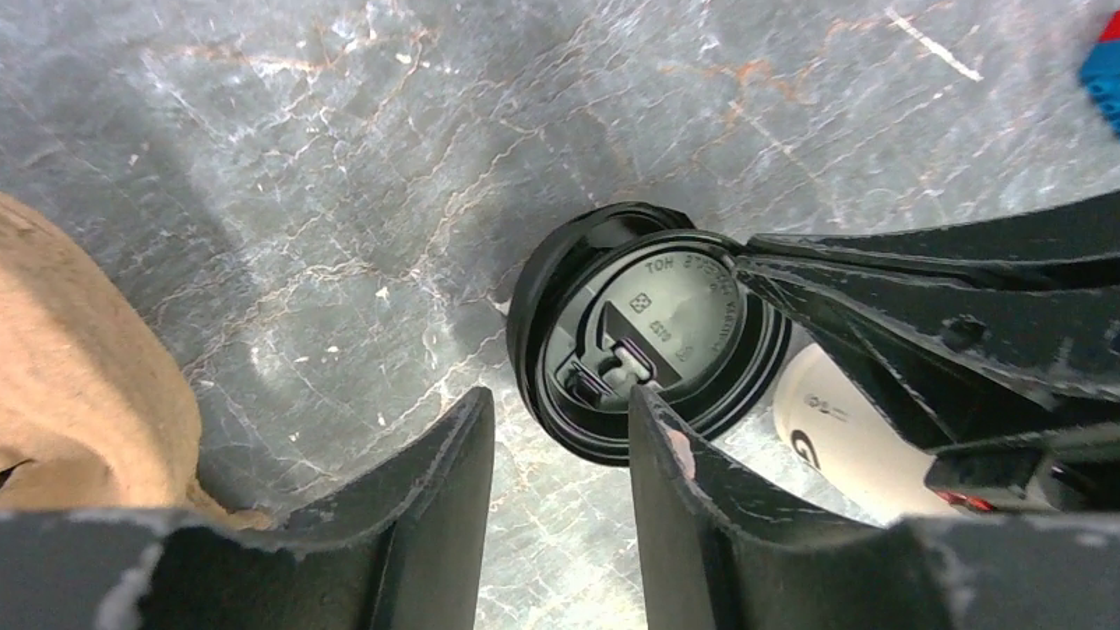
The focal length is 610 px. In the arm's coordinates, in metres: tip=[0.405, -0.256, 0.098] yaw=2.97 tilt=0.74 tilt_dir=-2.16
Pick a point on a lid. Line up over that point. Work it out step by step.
Lid: pixel (633, 315)
Going straight down, the gripper lands at: (480, 327)
Gap right in the image: about 0.044 m
Gap up in the image: about 0.010 m
Image right, in the arm's axes = (cos(yaw), sin(yaw)) = (cos(2.97), sin(2.97)) = (-0.985, 0.171)
Image up, in the arm's axes = (-sin(yaw), cos(yaw)) = (-0.171, -0.985)
Move = gap right * image right + gap up * image up = 0.044 * (-0.985, 0.171) + 0.010 * (-0.171, -0.985) = (-0.045, -0.002) m
Goal = tip + move = (0.405, -0.256) + (-0.045, -0.002) = (0.360, -0.258) m
Length of the move = sqrt((-0.045)^2 + (-0.002)^2) = 0.045 m
Lined up already (within 0.02 m)? 0.045 >= 0.02, so no
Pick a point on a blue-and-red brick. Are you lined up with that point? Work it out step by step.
Blue-and-red brick: pixel (1113, 74)
Going straight down, the gripper lands at: (480, 327)
Gap right in the image: about 0.324 m
Gap up in the image: about 0.106 m
Image right, in the arm's axes = (cos(yaw), sin(yaw)) = (cos(2.97), sin(2.97)) = (-0.985, 0.171)
Image up, in the arm's axes = (-sin(yaw), cos(yaw)) = (-0.171, -0.985)
Move = gap right * image right + gap up * image up = 0.324 * (-0.985, 0.171) + 0.106 * (-0.171, -0.985) = (-0.337, -0.049) m
Goal = tip + move = (0.405, -0.256) + (-0.337, -0.049) = (0.068, -0.305) m
Length of the move = sqrt((-0.337)^2 + (-0.049)^2) = 0.341 m
Lined up (within 0.02 m)? 0.341 >= 0.02, so no
